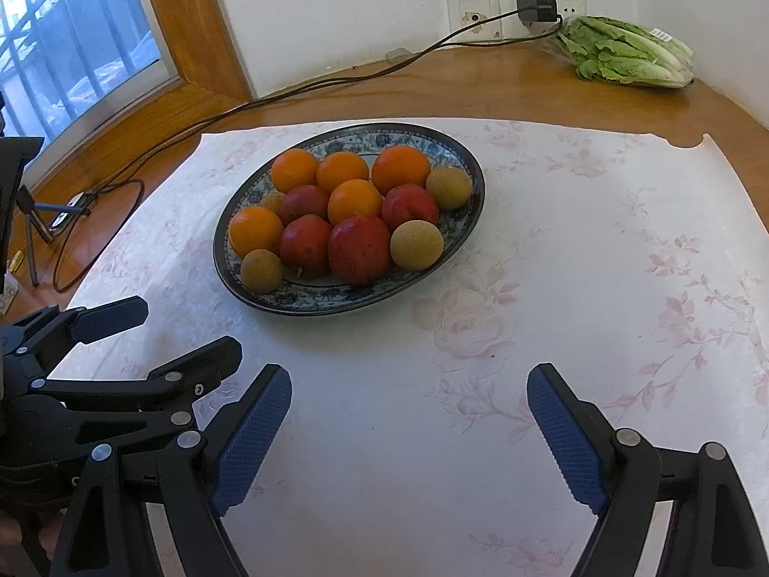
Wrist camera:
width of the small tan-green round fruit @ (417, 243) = 25 millimeters
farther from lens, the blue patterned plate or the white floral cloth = the blue patterned plate
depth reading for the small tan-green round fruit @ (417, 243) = 154 millimeters
